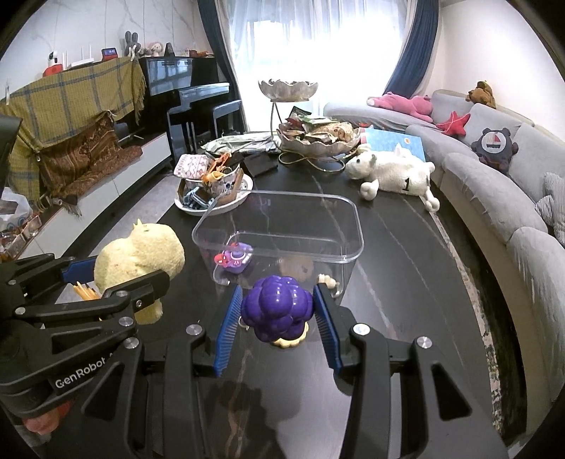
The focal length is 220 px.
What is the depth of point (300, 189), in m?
0.57
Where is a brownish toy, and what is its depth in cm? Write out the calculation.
Pixel: (297, 267)
Endpoints: (278, 268), (313, 269)
Apparent size = sqrt((313 - 278)**2 + (269 - 268)**2) = 35 px
Actual size ~ 4.5 cm
Distance from the camera = focal length * actual size / apparent size = 220 * 4.5 / 35 = 28.3 cm
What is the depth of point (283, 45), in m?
1.99
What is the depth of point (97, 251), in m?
0.98
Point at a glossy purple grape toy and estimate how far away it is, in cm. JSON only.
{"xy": [277, 305], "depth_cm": 9.6}
